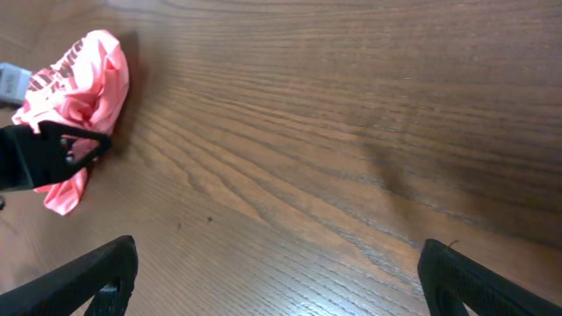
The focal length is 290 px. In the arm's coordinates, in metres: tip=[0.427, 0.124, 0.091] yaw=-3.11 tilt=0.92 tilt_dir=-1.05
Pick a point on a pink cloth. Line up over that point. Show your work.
Pink cloth: pixel (76, 91)
Going straight down, the gripper lands at: (363, 260)
Gap right in the picture ~ -0.341 m
Gap up in the picture ~ 0.204 m
Picture right, in the arm's axes = (cos(yaw), sin(yaw)) = (cos(-3.11), sin(-3.11)) = (-1.000, -0.032)
Picture up, in the arm's axes = (-sin(yaw), cos(yaw)) = (0.032, -1.000)
Move = gap right * picture right + gap up * picture up = -0.341 * (-1.000, -0.032) + 0.204 * (0.032, -1.000) = (0.348, -0.193) m
Goal = tip + move = (0.427, 0.124) + (0.348, -0.193) = (0.775, -0.069) m
Distance to move = sqrt(0.348**2 + (-0.193)**2) = 0.398 m
Lined up before the move (within 0.02 m)? 0.398 >= 0.02, so no
